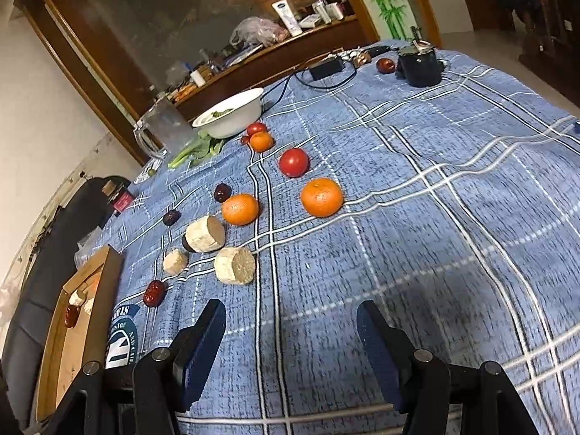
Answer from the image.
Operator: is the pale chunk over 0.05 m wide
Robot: no
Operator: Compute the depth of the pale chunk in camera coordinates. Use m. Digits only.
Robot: 0.191
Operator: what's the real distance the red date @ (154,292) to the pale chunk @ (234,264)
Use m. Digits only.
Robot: 0.122
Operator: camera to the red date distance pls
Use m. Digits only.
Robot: 0.242
